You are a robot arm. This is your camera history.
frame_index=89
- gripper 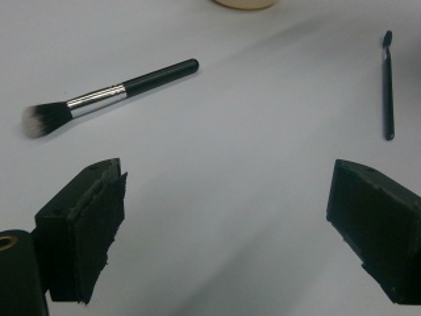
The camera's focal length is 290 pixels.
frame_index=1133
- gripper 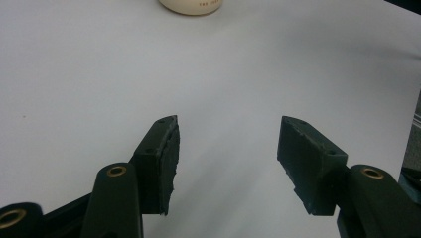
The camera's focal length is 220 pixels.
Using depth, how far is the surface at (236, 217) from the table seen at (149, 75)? Approximately 16.4 cm.
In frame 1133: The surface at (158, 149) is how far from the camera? It's 7.4 cm away.
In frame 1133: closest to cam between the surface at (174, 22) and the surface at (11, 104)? The surface at (11, 104).
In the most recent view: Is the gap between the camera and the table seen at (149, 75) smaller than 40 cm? yep
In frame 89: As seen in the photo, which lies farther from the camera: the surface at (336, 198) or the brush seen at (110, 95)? The brush seen at (110, 95), it's more distant.
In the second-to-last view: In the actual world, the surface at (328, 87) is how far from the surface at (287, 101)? My estimate is 4.7 cm.
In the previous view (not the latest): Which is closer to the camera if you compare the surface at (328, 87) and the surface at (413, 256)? The surface at (413, 256) is the nearer one.
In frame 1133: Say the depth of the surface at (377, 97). It's roughly 25.4 cm from the lens.
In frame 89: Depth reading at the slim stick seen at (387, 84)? It's about 26.7 cm away.
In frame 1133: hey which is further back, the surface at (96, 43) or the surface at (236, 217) Farther: the surface at (96, 43)
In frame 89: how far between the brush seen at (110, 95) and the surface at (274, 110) Roughly 13.4 cm in a straight line.
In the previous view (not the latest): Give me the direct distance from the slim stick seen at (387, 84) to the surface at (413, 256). Close to 24.8 cm.
